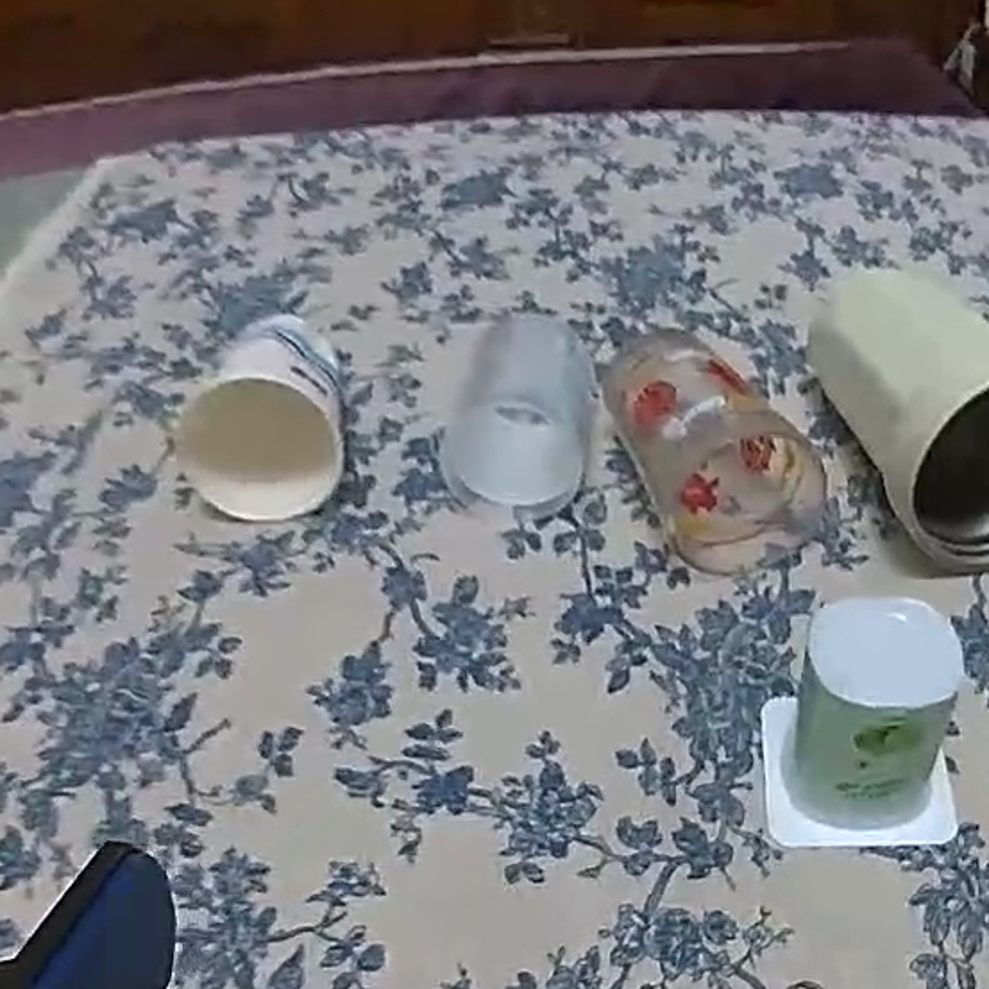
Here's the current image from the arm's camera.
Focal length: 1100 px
(1) What distance is the green cup at (x=882, y=673) from the camera at (m)? Leave out the unit.
Solution: 0.313
(2) What distance is the paper cup at (x=256, y=439) from the camera at (m)? Leave out the unit.
Solution: 0.442
(3) What's the minimum gripper opening that fits around the green cup at (x=882, y=673) (m)? Leave out the unit.
Solution: 0.045
